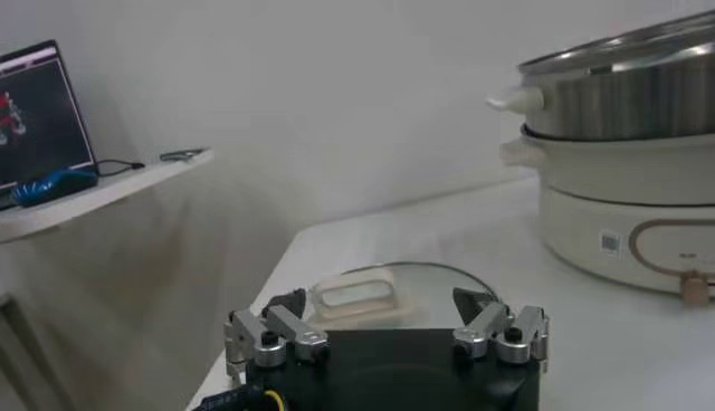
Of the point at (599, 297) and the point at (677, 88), the point at (677, 88) is higher.
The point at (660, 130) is 15.8 cm above the table.
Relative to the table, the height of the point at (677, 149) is 14.1 cm.
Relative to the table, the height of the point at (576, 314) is 0.0 cm.
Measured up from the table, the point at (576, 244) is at 4.1 cm.
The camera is 24.3 cm above the table.
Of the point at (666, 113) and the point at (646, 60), the point at (646, 60) is higher.
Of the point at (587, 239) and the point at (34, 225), the point at (587, 239) is lower.
